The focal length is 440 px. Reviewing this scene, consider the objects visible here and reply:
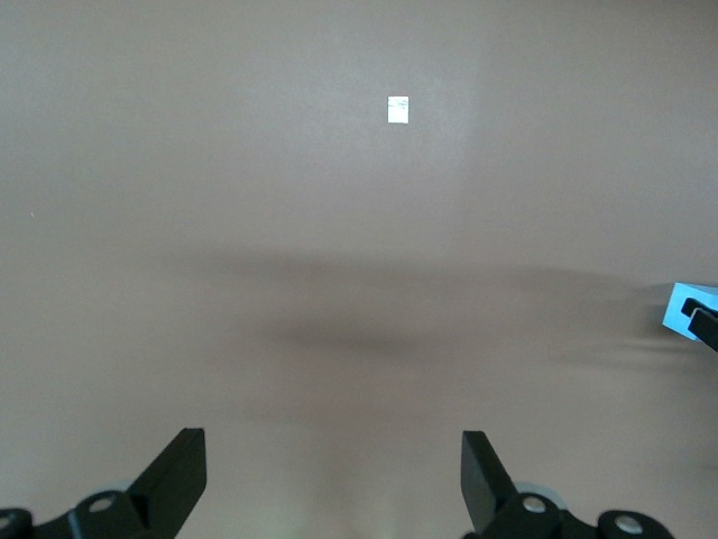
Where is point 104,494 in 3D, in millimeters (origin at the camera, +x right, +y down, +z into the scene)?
(-66, 56, 110)

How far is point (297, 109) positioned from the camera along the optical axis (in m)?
0.514

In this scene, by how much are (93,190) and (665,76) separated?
70.4 cm

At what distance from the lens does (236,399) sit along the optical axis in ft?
2.004

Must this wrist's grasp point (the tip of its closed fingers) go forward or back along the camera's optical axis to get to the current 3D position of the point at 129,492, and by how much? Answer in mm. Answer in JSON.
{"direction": "back", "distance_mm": 51}

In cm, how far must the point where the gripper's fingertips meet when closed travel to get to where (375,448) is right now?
50.7

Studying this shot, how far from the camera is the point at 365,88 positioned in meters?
0.508

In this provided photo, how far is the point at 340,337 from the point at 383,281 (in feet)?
0.318

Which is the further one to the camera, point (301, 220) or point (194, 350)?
point (194, 350)

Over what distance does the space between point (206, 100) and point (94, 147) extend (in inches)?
5.94

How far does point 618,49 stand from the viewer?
0.500m

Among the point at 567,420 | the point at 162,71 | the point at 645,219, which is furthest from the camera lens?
the point at 567,420

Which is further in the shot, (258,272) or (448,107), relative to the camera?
(258,272)

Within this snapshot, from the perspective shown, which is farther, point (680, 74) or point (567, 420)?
point (567, 420)

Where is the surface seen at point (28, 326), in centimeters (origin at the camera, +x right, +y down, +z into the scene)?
(-45.1, 7.0, 58.1)

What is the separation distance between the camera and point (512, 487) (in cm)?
11.5

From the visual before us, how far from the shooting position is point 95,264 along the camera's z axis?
0.560 meters

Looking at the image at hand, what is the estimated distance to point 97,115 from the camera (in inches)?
20.20

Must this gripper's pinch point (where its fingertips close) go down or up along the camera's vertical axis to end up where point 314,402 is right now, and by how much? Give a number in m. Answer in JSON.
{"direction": "down", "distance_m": 0.119}

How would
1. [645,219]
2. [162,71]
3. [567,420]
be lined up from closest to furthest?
[162,71], [645,219], [567,420]

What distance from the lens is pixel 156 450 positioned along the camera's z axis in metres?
0.631

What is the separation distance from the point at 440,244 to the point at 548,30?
0.896 ft

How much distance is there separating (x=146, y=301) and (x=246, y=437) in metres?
0.238

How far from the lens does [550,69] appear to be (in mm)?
504

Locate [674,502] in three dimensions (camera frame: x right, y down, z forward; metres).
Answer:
(0.478, 0.349, 0.661)

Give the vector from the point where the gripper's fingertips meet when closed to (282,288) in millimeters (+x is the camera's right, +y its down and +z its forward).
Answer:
(-95, -44, 406)

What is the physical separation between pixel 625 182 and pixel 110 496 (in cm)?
60.7
